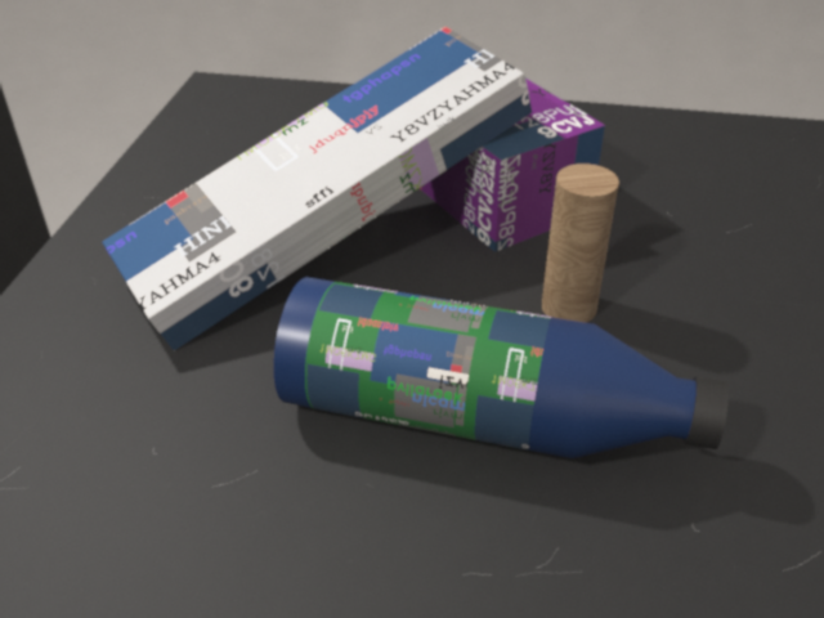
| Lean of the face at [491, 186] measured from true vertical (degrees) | 0° |
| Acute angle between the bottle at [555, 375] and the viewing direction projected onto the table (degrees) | 75° |
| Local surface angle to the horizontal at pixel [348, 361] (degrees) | 56° |
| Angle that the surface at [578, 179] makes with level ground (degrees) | 0° |
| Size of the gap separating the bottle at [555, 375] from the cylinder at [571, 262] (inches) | 2 inches |
